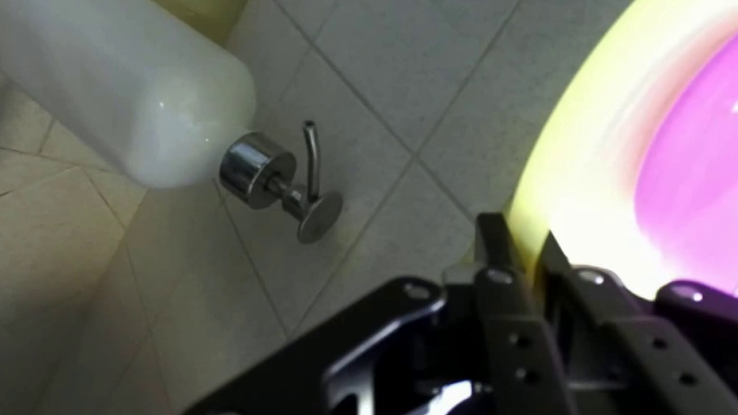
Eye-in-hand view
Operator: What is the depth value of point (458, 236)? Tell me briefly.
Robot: The z-distance from the camera to point (458, 236) is 0.218 m.
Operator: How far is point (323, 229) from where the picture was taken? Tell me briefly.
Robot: Point (323, 229) has a depth from the camera of 0.266 m.
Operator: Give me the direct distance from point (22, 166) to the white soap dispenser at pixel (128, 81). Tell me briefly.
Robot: The estimated distance from the white soap dispenser at pixel (128, 81) to point (22, 166) is 0.173 m.
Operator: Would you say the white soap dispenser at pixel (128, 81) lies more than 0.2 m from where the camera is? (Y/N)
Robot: Y
